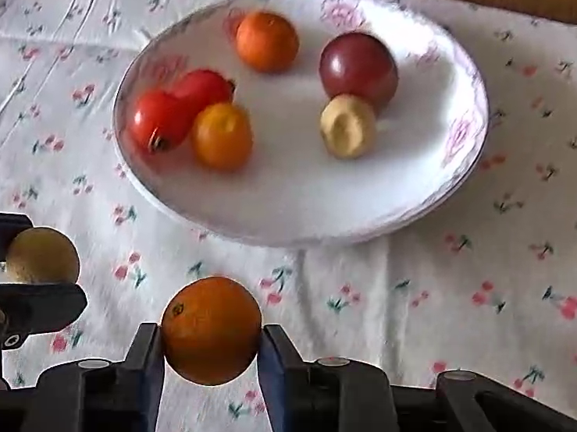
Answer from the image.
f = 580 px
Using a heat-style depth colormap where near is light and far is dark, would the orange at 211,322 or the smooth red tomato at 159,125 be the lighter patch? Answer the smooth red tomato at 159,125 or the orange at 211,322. the orange
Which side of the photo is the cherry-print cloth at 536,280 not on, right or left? left
